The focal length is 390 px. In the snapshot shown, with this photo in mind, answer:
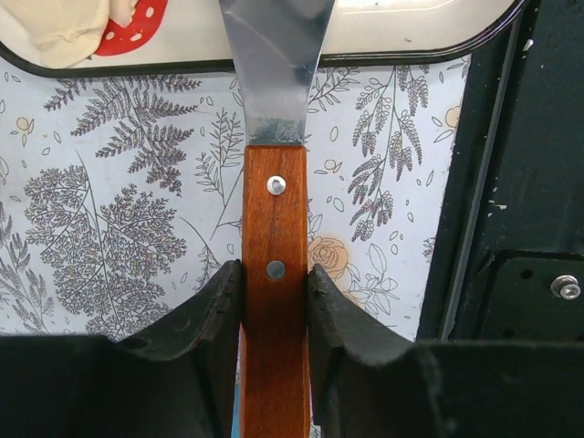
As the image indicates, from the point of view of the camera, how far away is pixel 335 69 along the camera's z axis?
196mm

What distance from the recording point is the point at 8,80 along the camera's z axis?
0.213 m

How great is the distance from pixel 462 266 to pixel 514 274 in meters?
0.027

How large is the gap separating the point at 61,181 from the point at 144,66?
93 mm

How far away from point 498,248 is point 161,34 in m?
0.214

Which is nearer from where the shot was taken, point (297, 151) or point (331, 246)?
point (297, 151)

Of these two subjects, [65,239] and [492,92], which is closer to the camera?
[492,92]

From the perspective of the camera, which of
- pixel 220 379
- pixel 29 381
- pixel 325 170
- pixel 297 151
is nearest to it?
pixel 29 381

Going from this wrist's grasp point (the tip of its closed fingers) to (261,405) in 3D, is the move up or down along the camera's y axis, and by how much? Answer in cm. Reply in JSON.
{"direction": "down", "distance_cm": 4.0}

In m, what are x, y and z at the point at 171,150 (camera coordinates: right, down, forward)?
(-0.068, -0.039, 0.219)

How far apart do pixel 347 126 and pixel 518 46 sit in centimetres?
8.7

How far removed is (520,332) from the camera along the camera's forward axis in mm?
237

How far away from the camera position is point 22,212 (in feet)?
0.796

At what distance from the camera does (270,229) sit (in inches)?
4.99

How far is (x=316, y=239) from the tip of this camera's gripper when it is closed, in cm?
8.5

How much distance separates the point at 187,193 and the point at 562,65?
0.201 metres

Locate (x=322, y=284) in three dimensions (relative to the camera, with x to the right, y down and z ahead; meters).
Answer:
(0.009, 0.020, 0.119)

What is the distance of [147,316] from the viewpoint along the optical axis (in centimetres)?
26.4

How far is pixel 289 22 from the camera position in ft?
0.423

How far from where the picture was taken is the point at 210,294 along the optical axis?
0.354ft

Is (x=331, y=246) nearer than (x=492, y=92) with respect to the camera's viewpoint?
No

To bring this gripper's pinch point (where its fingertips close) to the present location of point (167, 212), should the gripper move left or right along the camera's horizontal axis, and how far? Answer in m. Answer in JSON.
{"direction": "left", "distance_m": 0.068}

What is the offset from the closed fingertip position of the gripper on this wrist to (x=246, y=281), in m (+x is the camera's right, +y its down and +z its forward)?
(-0.008, 0.000, -0.021)

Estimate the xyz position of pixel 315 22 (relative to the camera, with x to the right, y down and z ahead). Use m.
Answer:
(0.007, -0.064, 0.128)

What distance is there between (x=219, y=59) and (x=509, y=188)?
0.164 metres

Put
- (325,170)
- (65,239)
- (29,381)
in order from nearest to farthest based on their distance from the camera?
(29,381), (325,170), (65,239)

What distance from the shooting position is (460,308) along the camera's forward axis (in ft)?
0.798
